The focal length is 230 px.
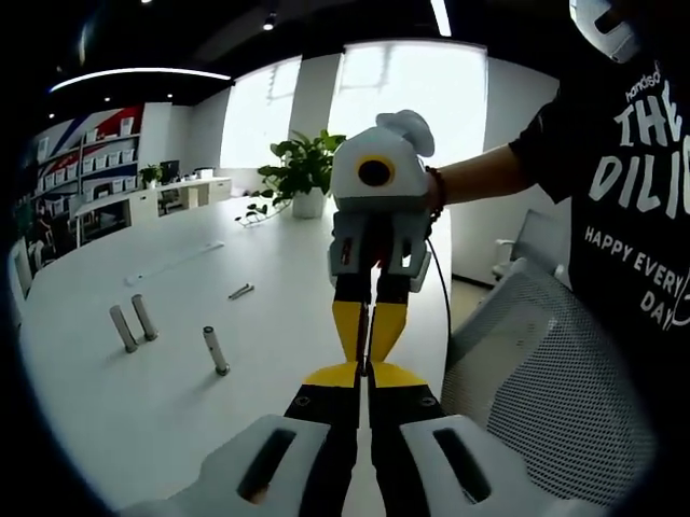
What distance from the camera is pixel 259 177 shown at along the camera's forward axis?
3.114m

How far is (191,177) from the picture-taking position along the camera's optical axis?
8.746ft

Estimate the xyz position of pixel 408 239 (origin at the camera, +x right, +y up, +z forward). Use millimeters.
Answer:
(38, 18, 173)

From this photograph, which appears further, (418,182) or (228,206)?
(228,206)

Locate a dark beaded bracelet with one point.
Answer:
[436,184]

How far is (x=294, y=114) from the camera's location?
8.045ft

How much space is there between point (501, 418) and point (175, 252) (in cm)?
72.8

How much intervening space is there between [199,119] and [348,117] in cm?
376.1

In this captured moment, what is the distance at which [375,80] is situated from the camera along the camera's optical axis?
202.8 cm

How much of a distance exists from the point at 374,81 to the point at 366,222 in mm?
2779

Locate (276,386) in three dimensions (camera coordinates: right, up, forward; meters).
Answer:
(-0.089, -0.134, 0.210)

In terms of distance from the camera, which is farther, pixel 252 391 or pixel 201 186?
pixel 201 186

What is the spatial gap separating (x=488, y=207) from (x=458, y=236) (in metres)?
0.457

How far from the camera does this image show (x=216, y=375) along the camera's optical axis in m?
0.201

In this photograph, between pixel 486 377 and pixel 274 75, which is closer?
pixel 486 377

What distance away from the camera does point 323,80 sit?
216.6cm

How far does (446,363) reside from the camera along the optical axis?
0.297 m

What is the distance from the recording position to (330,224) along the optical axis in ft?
2.739
